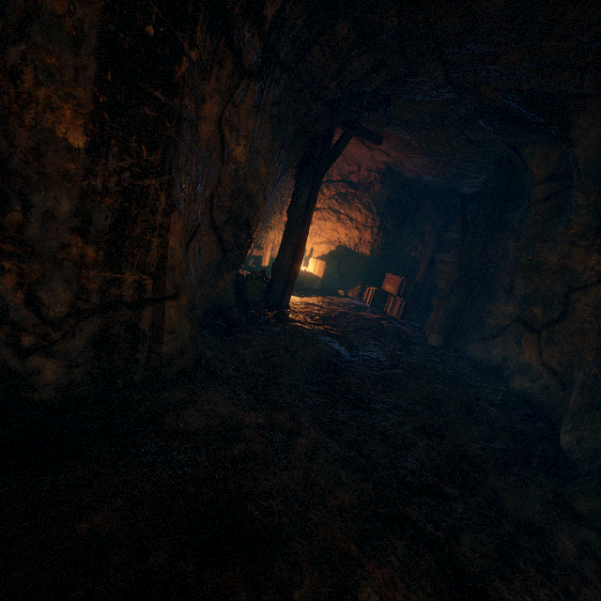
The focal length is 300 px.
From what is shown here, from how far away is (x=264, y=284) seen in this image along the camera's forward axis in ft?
21.9

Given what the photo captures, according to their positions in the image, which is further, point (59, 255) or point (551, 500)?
point (551, 500)

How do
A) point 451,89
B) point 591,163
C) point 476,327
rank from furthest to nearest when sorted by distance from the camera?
point 476,327 → point 451,89 → point 591,163

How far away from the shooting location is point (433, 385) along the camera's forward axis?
182 inches

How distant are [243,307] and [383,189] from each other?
6.77 metres

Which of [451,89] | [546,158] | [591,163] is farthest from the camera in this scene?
[546,158]

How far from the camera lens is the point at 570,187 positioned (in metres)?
4.93

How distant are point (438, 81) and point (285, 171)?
9.27 ft

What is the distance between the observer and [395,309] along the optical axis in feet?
31.4

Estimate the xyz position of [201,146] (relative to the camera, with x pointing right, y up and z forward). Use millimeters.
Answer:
(-992, 1546, 3008)

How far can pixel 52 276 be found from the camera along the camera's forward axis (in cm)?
212

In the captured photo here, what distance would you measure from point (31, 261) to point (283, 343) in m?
3.15

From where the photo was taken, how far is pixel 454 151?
689 cm

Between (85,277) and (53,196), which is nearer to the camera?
(53,196)

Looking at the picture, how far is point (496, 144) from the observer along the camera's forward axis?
245 inches

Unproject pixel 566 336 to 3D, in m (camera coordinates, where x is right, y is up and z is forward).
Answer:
(4.12, -0.56, 4.65)

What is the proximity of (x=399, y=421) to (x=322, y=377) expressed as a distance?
115 centimetres

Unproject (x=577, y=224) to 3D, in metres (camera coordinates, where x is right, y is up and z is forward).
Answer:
(4.17, 1.14, 4.52)

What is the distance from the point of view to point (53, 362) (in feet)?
7.45

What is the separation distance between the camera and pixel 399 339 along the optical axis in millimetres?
7465

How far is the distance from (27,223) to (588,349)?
6.46m

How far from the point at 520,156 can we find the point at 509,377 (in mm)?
4208

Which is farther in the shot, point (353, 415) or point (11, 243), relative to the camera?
point (353, 415)
